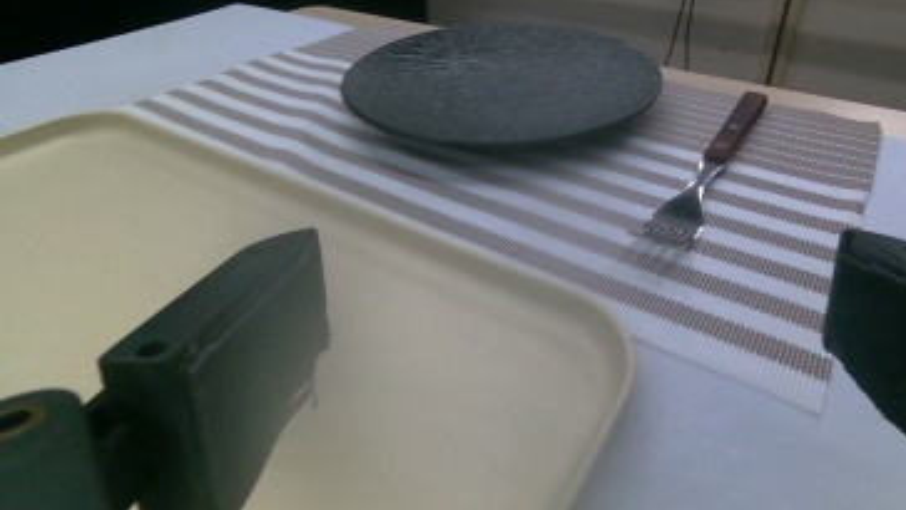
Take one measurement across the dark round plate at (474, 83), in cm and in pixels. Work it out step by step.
Physical size ≈ 20.0 cm
Edge pixels: (342, 85), (660, 85)
Apparent size = 660 - 342 = 318 px
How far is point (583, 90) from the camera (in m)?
0.36
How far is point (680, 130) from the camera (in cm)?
33.5
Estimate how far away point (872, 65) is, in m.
1.26
